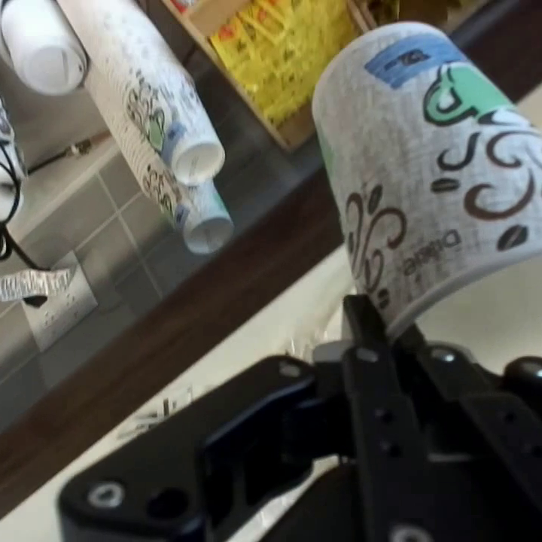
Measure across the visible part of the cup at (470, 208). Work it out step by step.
Physical span ≈ 6.8 cm
Endpoints: (379, 312), (540, 131)
Span in the image = √((540 − 379)² + (312 − 131)²) = 242 px
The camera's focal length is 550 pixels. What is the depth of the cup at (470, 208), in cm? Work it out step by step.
Distance from the camera = focal length × physical span / span in the image = 550 × 6.8 / 242 = 15.5 cm
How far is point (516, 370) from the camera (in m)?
0.120
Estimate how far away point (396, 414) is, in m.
0.098
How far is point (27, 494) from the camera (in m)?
0.395
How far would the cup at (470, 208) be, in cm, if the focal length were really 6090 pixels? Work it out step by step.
Distance from the camera = focal length × physical span / span in the image = 6090 × 6.8 / 242 = 171.1 cm
